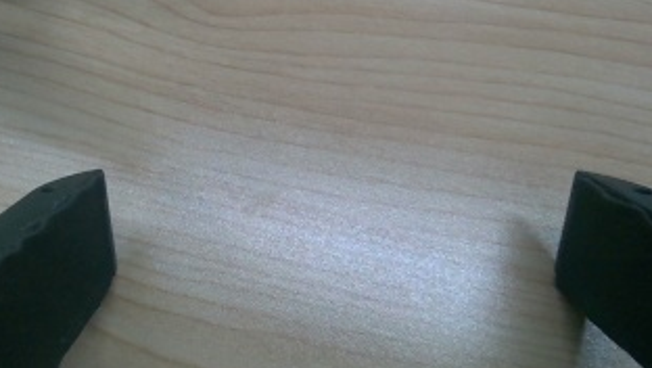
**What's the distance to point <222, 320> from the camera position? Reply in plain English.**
Point <222, 320> is at a depth of 94 mm.

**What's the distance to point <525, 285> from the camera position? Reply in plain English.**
Point <525, 285> is at a depth of 102 mm.

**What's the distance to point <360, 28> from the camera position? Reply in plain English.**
Point <360, 28> is at a depth of 127 mm.

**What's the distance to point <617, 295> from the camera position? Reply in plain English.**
Point <617, 295> is at a depth of 78 mm.

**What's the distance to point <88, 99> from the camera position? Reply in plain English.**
Point <88, 99> is at a depth of 112 mm.

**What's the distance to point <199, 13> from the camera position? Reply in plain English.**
Point <199, 13> is at a depth of 126 mm.

